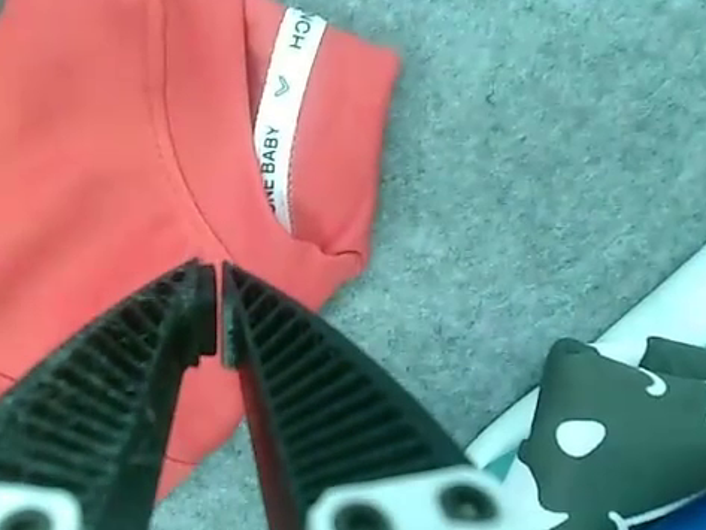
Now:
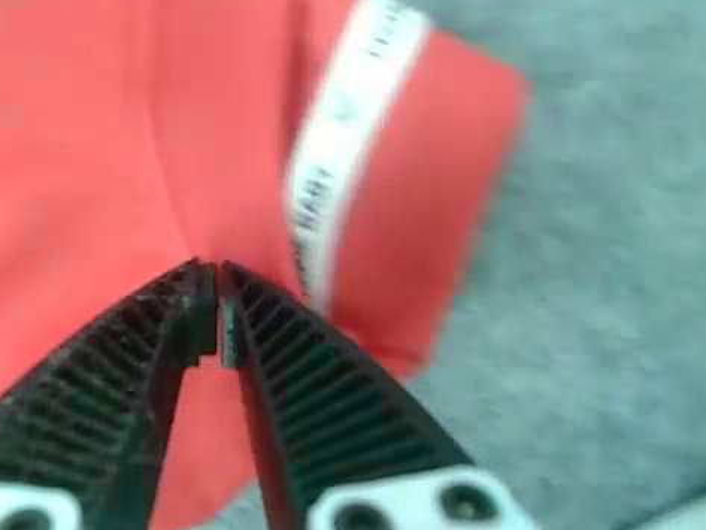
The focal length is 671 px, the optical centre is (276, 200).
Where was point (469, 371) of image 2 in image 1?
[338, 311]
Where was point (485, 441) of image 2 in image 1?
hidden
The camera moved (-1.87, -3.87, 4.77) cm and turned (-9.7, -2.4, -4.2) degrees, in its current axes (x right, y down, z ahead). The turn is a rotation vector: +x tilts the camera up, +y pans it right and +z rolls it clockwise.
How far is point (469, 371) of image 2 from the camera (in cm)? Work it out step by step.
Match in image 1: (338, 311)
Lens distortion: small
Corrected for the turn = (338, 311) rotated by (9.7, 2.4, 4.2) degrees = (361, 202)
Disparity in y = 202 - 371 = -169 px
Pixels from centre = 202 - 200 = 2 px
Depth = (focal length * move down - pixels from centre * move ahead) / disparity = (671 * (-3.87) - 2 * 4.77) / (-169) = (-2596.77 - 9.54) / (-169) = -2606.31 / (-169) = 15.4 cm
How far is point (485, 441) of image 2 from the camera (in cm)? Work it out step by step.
Match in image 1: hidden, so can't triangulate
Depth ~ 16.5 cm
